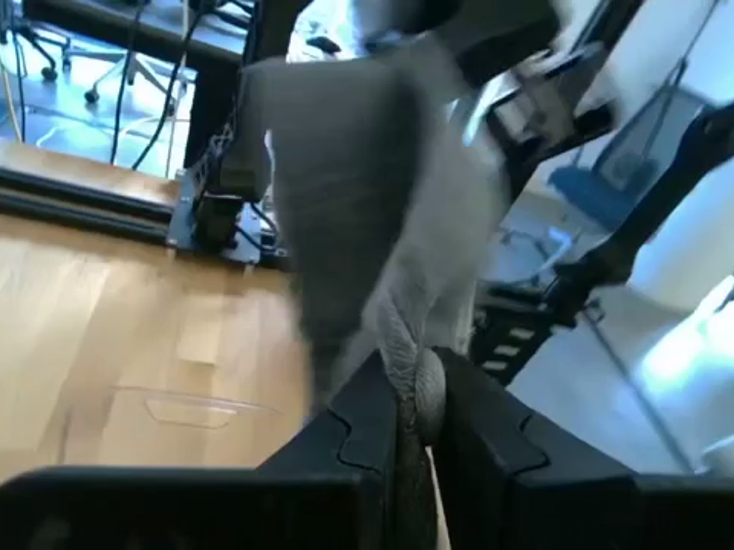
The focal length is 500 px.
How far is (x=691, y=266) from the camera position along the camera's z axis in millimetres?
3156

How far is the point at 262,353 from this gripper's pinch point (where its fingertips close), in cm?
50.8

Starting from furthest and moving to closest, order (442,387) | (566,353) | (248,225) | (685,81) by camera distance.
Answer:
(685,81) → (566,353) → (248,225) → (442,387)

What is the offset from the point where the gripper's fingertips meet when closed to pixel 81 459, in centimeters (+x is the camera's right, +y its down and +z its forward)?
(-25.8, 14.2, 31.5)

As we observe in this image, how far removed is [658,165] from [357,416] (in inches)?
128.74

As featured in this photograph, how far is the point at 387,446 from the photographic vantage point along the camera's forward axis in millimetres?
62

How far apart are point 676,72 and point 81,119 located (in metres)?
3.475

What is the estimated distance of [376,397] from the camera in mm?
76

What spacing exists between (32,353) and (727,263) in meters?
3.672

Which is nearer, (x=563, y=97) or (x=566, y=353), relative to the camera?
(x=563, y=97)

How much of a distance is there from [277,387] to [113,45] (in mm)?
739

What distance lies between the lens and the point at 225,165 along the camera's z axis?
60.8cm

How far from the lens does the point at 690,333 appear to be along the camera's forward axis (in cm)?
310.9

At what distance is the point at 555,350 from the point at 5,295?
231.4 centimetres

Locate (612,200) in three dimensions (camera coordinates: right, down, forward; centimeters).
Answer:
(128.8, -38.9, 261.8)

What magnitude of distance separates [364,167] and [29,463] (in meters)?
0.434

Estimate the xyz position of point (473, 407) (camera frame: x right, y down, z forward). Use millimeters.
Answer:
(16, 20, 74)

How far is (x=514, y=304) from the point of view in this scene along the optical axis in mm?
868

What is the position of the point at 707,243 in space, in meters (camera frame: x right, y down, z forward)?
(2.086, -0.191, 3.055)

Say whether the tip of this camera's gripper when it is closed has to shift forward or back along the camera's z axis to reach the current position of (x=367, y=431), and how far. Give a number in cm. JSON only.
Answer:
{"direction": "back", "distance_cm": 4.4}

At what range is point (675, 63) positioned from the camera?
3172 millimetres

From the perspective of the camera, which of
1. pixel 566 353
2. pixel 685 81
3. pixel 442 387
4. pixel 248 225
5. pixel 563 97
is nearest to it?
pixel 442 387

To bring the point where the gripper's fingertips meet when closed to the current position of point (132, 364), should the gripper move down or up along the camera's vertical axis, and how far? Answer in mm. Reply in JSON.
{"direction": "down", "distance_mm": 75}

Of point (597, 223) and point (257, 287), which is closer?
point (257, 287)

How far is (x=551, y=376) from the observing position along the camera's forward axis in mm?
2223

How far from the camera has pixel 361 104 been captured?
0.135 metres
